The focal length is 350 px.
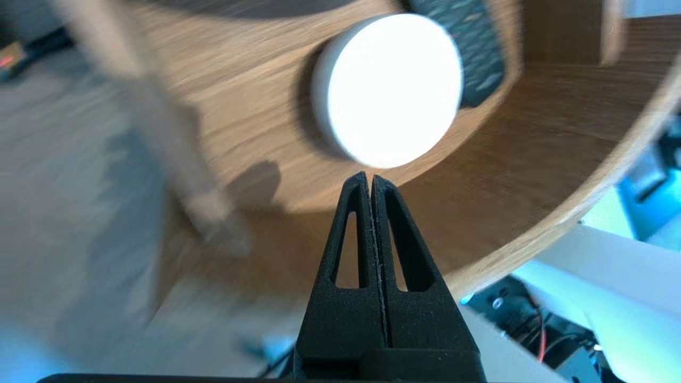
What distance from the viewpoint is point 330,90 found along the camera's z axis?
0.164 metres

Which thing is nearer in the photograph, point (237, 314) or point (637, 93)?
point (237, 314)

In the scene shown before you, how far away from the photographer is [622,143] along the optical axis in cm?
17.8

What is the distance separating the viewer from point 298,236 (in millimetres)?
191

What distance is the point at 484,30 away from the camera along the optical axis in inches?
8.29

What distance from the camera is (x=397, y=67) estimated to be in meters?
0.172

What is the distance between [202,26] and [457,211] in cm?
17.0

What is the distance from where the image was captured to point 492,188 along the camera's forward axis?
0.685ft

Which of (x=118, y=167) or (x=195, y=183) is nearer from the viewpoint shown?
(x=195, y=183)

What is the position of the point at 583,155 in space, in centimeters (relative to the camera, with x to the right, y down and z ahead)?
(13.4, -2.3, 18.9)

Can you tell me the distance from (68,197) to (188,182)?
98 mm

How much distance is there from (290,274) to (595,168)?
166 mm

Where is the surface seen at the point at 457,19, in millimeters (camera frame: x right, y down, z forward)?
(69, -104, 202)

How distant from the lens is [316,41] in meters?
0.193

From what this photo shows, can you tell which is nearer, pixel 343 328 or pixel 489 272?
pixel 343 328

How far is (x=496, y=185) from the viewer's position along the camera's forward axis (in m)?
0.209

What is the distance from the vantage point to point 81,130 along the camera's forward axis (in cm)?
17.7

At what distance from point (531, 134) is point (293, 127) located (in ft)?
0.496

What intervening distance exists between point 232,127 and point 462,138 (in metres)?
0.162

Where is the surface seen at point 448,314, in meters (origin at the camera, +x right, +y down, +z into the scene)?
(0.025, 0.027, 0.079)

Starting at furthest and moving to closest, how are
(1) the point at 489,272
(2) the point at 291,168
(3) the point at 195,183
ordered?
(2) the point at 291,168 → (1) the point at 489,272 → (3) the point at 195,183

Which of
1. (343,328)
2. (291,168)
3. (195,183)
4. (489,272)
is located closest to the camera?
(343,328)

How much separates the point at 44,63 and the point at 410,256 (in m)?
0.191
